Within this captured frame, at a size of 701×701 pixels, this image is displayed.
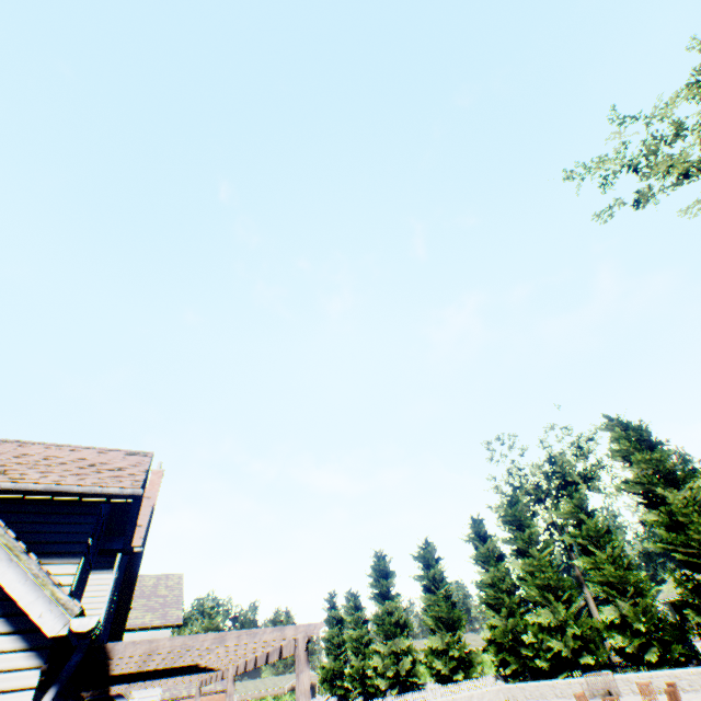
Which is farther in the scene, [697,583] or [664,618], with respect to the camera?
[664,618]

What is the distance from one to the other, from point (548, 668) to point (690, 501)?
564 inches

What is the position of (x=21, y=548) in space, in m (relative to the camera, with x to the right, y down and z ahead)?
(-3.87, 2.32, 4.12)

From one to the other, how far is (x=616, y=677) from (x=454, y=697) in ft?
32.5

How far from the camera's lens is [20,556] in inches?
160

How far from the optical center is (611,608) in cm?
2131

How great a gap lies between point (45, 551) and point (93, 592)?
8460mm

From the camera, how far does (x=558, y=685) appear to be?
21.3m

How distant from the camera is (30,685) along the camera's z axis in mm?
3811

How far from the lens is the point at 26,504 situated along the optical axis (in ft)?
19.7

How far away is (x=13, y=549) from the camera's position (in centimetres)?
409

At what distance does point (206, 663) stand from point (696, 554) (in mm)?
25400

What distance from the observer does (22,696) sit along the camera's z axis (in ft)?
12.3

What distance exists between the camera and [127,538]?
8.08m

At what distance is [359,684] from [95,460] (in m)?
48.3

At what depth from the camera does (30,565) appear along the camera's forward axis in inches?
160

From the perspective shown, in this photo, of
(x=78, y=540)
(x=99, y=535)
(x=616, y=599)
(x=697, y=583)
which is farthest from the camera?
(x=616, y=599)

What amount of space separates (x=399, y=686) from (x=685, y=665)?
2697 centimetres

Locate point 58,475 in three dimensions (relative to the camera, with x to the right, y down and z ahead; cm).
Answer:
(-519, 223, 623)

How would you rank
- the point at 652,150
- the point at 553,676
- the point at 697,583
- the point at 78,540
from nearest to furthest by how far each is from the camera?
the point at 78,540 < the point at 652,150 < the point at 697,583 < the point at 553,676

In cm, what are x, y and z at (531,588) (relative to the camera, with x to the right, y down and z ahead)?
(1325, 1742, 2562)

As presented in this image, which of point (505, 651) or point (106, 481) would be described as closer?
point (106, 481)

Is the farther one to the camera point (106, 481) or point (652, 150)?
point (652, 150)
